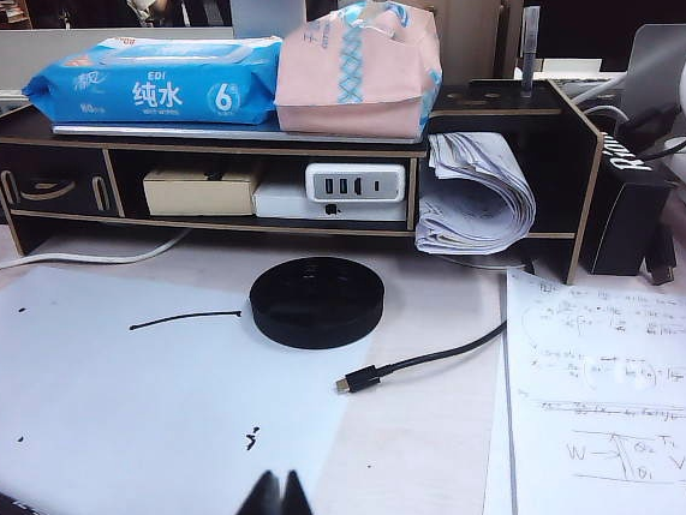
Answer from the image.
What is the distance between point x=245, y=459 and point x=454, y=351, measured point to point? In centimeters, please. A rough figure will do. 15 centimeters
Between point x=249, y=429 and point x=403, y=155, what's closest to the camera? point x=249, y=429
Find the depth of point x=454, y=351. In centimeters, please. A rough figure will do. 36 centimeters
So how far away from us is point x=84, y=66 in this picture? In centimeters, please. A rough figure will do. 42 centimeters
